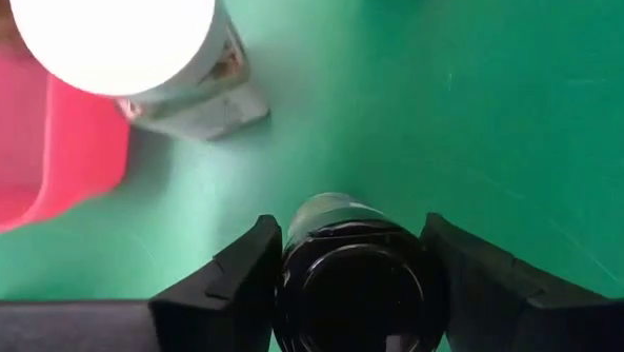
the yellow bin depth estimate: Not found.
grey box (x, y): No grey box in view.
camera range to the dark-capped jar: 8.0 cm.
